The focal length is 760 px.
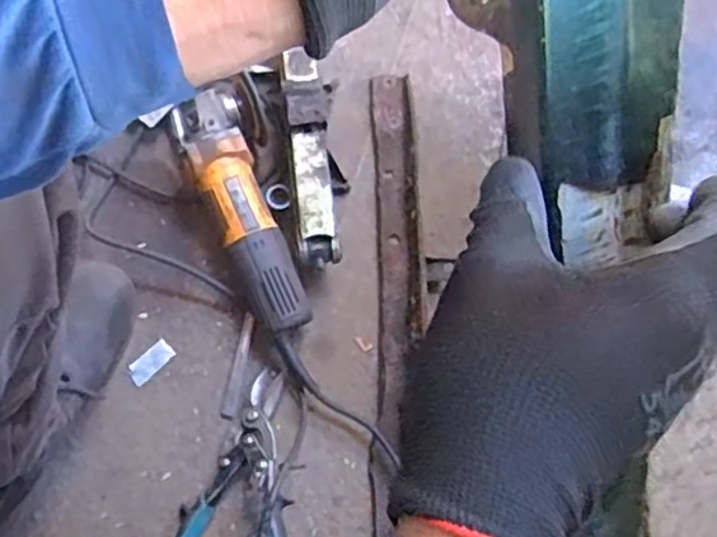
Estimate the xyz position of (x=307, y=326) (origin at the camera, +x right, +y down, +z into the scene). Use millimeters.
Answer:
(-56, 63, 812)

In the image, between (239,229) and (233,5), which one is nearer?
(233,5)

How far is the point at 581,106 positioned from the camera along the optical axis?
0.309 meters

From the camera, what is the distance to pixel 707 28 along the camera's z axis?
67.4 centimetres

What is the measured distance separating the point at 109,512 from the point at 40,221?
43.7 centimetres

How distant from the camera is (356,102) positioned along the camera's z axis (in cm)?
88.4

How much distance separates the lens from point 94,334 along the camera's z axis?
0.708 m

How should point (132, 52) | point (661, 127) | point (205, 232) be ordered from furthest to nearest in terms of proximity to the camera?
point (205, 232) → point (661, 127) → point (132, 52)

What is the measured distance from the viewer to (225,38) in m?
0.258

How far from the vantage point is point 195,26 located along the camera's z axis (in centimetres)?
25.0

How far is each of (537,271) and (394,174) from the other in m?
0.610

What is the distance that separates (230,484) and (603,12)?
1.938 feet

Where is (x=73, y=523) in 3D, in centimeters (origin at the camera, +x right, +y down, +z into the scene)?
(-27.9, 25.0, 71.9)

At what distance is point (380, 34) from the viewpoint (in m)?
0.917

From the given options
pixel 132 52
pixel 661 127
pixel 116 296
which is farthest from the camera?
pixel 116 296

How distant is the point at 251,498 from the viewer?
721mm

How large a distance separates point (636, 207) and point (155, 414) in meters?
0.557

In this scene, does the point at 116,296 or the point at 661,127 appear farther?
the point at 116,296

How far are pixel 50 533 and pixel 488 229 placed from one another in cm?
61.4

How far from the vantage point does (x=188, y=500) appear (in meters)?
0.738

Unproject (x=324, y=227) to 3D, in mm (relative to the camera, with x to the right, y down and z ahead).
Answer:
(-35, -41, 770)

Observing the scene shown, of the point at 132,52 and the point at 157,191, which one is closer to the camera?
the point at 132,52

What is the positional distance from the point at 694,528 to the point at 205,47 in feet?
2.382
